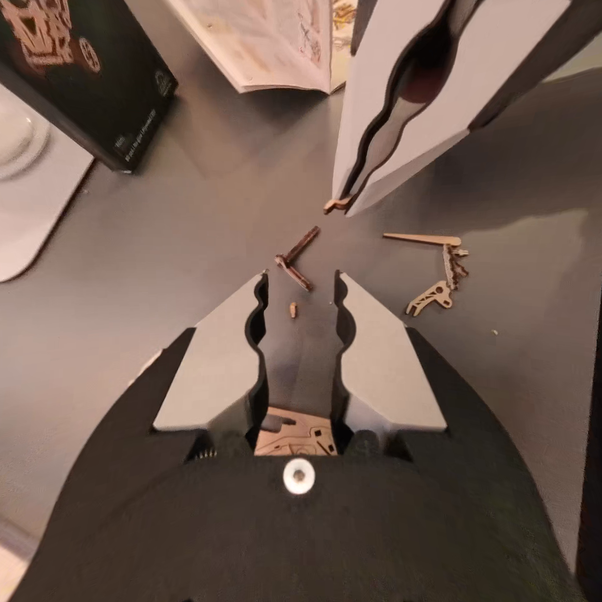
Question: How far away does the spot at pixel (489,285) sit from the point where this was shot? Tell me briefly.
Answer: Estimated at 173mm.

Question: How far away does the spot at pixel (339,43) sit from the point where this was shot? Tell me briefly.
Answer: Estimated at 225mm.

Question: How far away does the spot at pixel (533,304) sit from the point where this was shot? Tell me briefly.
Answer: Estimated at 168mm.

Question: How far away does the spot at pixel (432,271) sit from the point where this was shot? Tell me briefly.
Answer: Estimated at 177mm.

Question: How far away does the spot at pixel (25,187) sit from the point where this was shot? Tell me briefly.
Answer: Estimated at 205mm.

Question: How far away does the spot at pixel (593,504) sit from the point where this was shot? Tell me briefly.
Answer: Estimated at 143mm.

